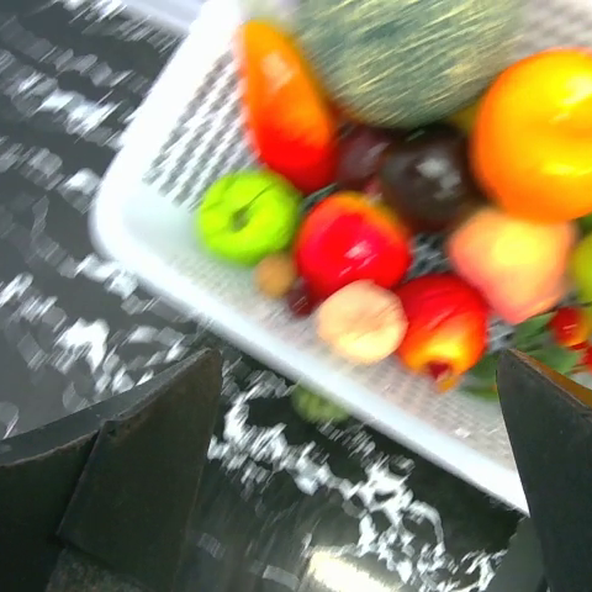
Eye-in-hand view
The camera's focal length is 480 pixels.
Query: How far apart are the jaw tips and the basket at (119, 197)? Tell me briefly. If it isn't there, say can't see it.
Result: My estimate: 0.203m.
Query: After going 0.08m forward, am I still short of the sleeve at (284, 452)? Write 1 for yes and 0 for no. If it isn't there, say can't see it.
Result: can't see it
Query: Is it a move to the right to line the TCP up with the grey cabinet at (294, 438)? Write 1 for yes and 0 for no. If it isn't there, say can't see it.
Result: can't see it
